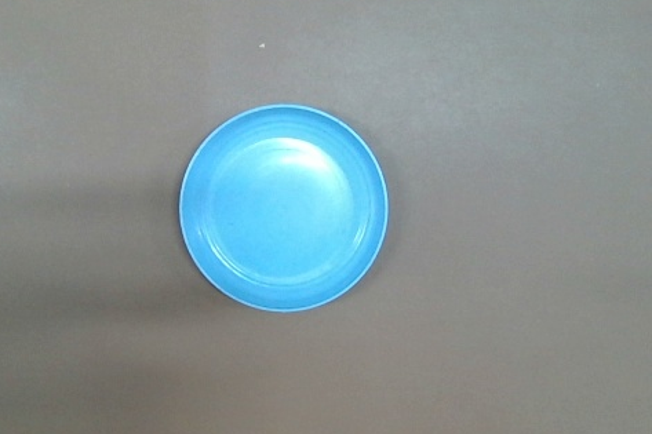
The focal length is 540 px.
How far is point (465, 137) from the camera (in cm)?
50.3
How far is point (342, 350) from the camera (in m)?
0.56
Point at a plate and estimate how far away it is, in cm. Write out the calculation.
Position in the image: (283, 207)
Opposite edges: (179, 208), (388, 208)
Apparent size = 388 − 179 = 209 px
Actual size ≈ 19.7 cm
Depth = focal length × actual size / apparent size = 540 × 19.7 / 209 = 50.9 cm
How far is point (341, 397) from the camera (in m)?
0.57
